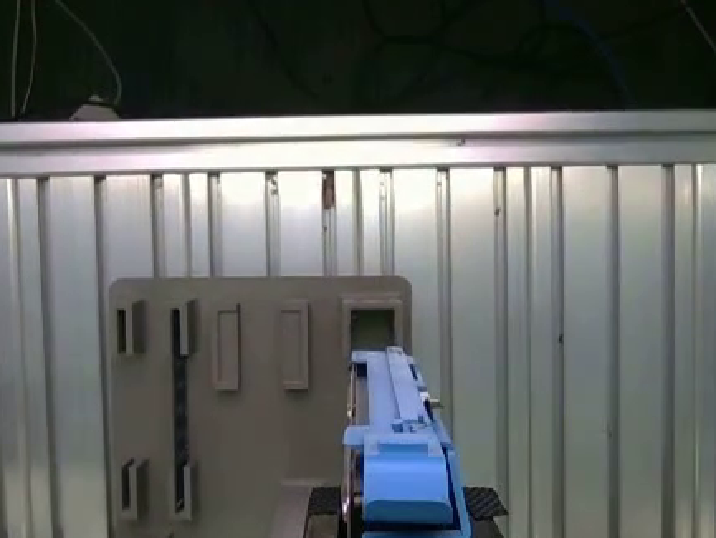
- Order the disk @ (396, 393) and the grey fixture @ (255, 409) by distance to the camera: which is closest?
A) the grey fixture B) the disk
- B
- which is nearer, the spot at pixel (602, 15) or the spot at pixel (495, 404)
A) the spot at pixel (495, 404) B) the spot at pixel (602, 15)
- A
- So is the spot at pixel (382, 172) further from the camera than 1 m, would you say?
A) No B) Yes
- A
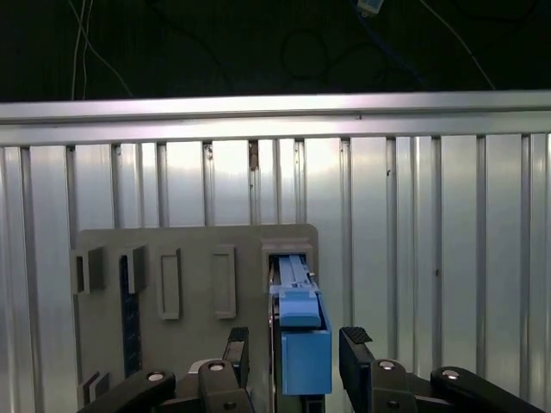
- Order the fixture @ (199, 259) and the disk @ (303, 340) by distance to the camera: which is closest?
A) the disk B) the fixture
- A
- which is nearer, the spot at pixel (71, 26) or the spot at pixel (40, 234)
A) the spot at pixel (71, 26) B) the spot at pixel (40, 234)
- B
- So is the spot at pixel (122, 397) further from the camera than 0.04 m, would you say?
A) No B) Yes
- B
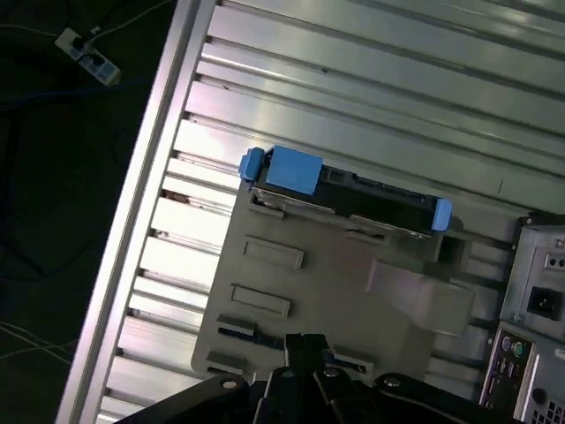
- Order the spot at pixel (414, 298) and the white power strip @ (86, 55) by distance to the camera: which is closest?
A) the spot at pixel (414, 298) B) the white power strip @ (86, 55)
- A
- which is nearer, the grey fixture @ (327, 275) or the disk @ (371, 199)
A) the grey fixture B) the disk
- B
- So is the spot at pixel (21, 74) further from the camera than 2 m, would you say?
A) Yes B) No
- B
